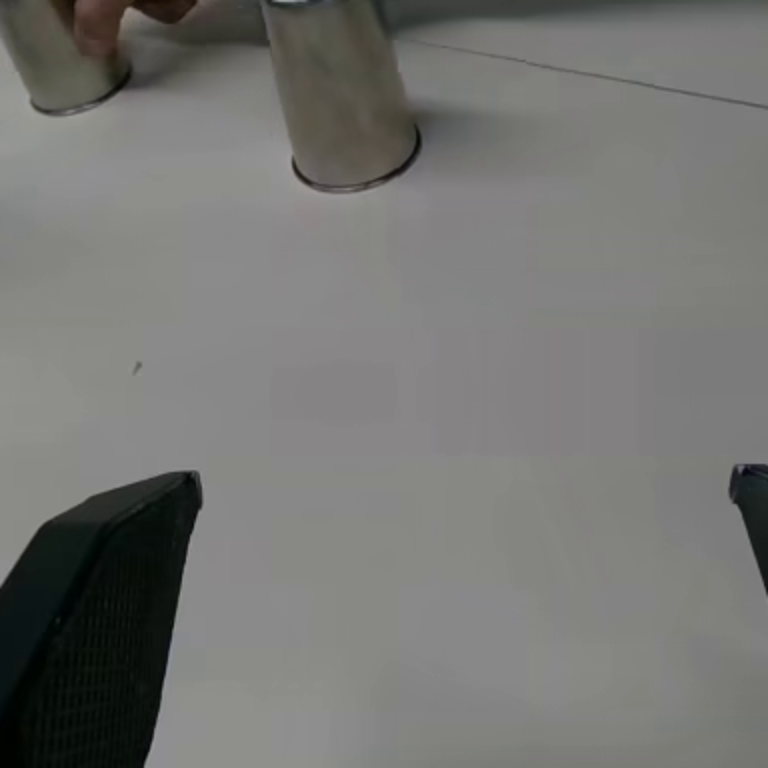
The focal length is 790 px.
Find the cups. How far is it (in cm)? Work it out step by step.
Position in the image: (337, 67)
Edge pixels: (277, 84), (392, 51)
Span in pixels = √((392 − 277)² + (84 − 51)²) = 120 px
Actual span ≈ 4.8 cm
Distance from the camera = focal length × actual span / span in pixels = 790 × 4.8 / 120 = 31.6 cm
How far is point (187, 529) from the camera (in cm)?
10.0
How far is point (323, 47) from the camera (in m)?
0.297
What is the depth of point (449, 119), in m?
0.358
